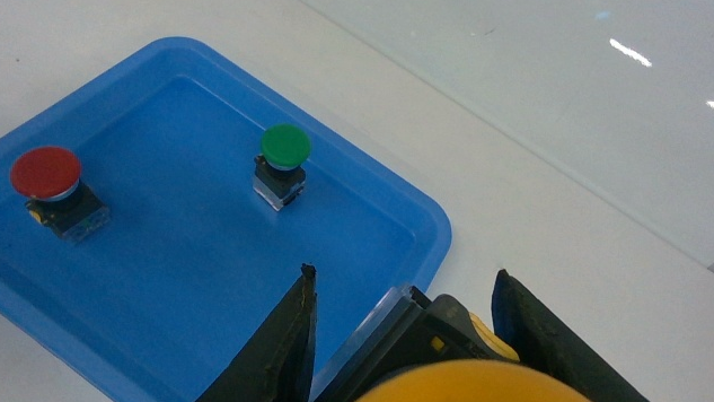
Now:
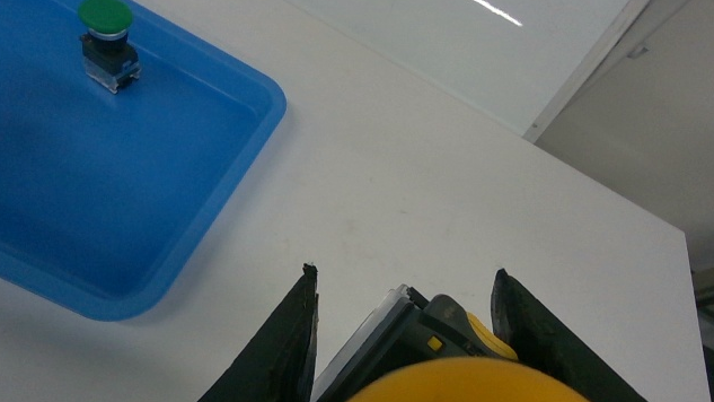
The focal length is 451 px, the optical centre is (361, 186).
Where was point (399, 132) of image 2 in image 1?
[567, 259]
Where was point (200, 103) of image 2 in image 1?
[358, 221]
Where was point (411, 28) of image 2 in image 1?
[586, 133]
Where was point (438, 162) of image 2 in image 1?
[611, 300]
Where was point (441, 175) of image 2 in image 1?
[615, 318]
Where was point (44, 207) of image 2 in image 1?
[207, 344]
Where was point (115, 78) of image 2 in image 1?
[282, 200]
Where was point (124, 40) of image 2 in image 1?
[297, 167]
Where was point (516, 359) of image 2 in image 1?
on the gripper
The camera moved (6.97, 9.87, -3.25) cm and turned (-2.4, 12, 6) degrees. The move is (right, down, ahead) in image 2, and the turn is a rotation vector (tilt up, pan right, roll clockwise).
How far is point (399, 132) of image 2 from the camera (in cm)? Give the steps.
Match in image 1: (567, 259)
Lens distortion: small
With the camera's turn undone = (567, 259) rotated by (2.4, -12, -6) degrees = (466, 220)
Disparity in y = 220 − 132 = 88 px
Pixels from centre = 220 − 186 = 34 px
Depth = (focal length × move down − pixels from centre × move ahead) / disparity = (451 × 9.87 − 34 × (-3.25)) / 88 = (4451.37 − (-110.5)) / 88 = 4561.87 / 88 = 51.8 cm
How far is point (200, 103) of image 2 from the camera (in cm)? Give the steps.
Match in image 1: (358, 221)
Lens distortion: small
With the camera's turn undone = (358, 221) rotated by (2.4, -12, -6) degrees = (265, 208)
Disparity in y = 208 − 103 = 105 px
Pixels from centre = 208 − 186 = 22 px
Depth = (focal length × move down − pixels from centre × move ahead) / disparity = (451 × 9.87 − 22 × (-3.25)) / 105 = (4451.37 − (-71.5)) / 105 = 4522.87 / 105 = 43.1 cm
